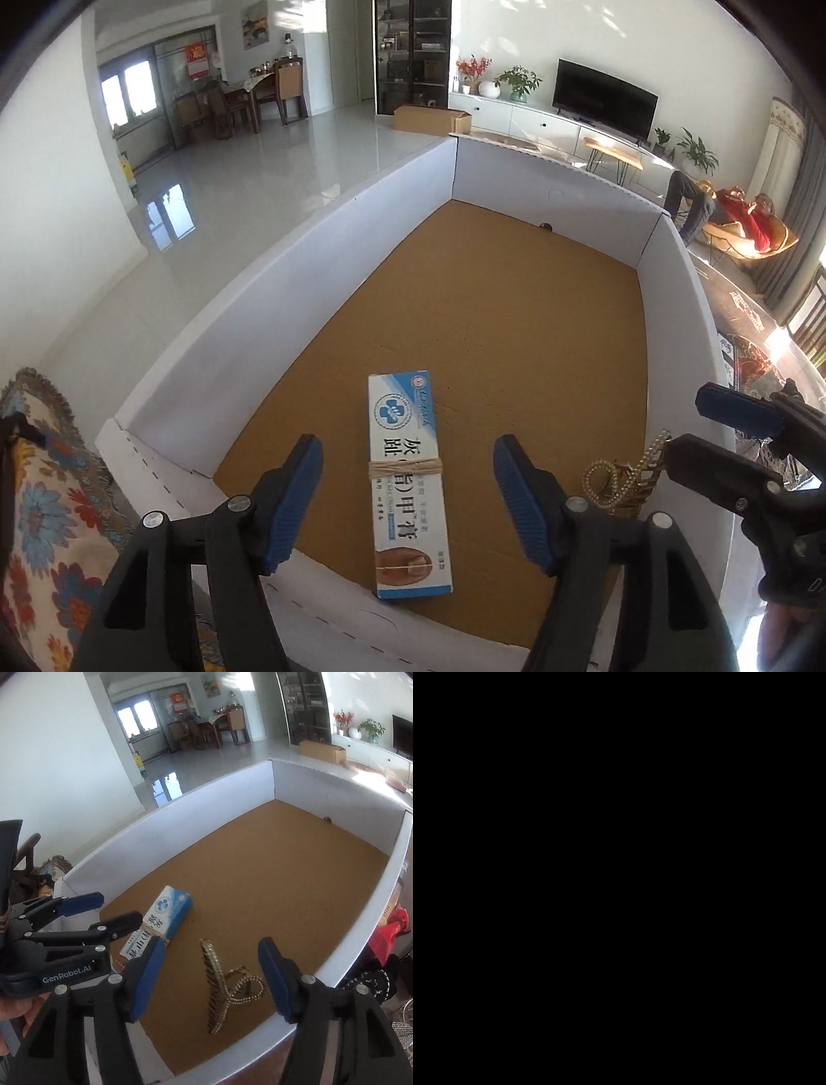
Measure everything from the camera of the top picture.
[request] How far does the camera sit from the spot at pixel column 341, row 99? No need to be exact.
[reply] It's about 302 cm away.
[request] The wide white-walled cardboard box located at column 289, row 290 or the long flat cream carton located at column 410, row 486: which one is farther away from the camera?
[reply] The wide white-walled cardboard box, I'd say.
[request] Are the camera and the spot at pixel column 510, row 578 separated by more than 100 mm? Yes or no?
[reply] yes
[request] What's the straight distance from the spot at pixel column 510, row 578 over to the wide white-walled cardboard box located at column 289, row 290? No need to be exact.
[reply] That's roughly 25 cm.
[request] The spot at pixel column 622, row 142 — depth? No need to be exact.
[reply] 162 cm from the camera.
